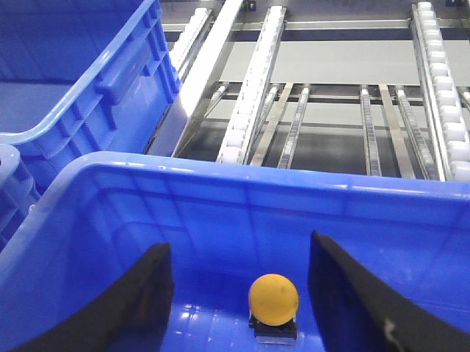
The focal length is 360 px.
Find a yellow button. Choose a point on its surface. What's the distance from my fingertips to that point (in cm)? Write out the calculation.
Where the fingertips would meet: at (239, 265), depth: about 11.7 cm
Yellow button: at (273, 297), depth: about 26.9 cm
Forward = object depth - fingertip depth = 26.9 - 11.7 = 15.2 cm
Right of the fingertips: about 2.6 cm
Down from the fingertips: about 6.4 cm
Distance = sqrt(forward^2 + right^2 + down^2) = sqrt(15.2^2 + 2.6^2 + 6.4^2) = 16.7 cm
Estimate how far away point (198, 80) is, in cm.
57.6
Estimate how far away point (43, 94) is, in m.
0.626
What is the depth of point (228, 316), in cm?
33.8
